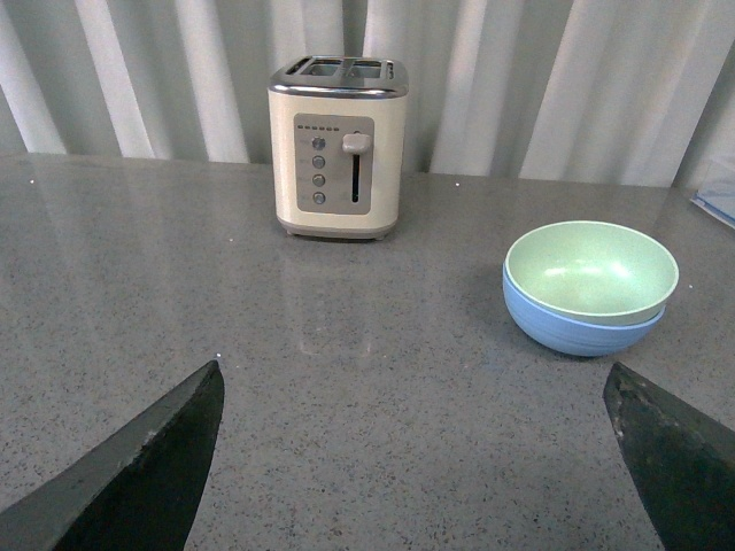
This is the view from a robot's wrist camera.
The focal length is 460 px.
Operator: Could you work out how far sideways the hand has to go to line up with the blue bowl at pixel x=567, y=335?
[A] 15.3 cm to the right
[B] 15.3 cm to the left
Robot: [A] 15.3 cm to the right
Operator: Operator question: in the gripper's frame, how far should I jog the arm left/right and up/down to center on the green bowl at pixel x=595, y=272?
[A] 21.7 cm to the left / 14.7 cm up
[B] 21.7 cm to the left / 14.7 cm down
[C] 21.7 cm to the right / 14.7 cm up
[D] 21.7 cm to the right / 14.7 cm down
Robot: [D] 21.7 cm to the right / 14.7 cm down
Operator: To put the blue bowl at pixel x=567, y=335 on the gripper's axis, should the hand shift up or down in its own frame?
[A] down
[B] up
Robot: [A] down
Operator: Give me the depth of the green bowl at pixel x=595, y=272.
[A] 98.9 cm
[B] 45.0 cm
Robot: [B] 45.0 cm
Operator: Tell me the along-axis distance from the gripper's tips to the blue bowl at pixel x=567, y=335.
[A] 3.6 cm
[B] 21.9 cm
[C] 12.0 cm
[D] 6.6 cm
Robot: [B] 21.9 cm
